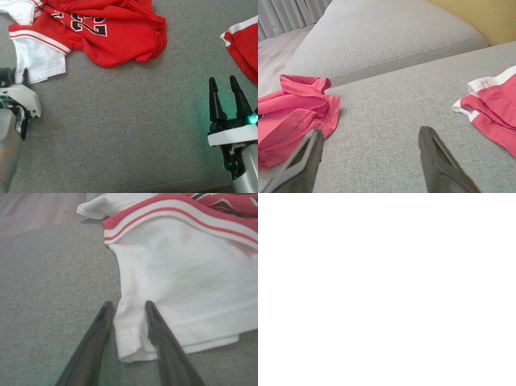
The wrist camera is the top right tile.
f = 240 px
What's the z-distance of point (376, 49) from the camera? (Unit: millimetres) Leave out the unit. 584
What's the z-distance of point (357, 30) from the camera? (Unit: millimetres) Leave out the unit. 720
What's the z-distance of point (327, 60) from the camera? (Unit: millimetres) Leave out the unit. 600
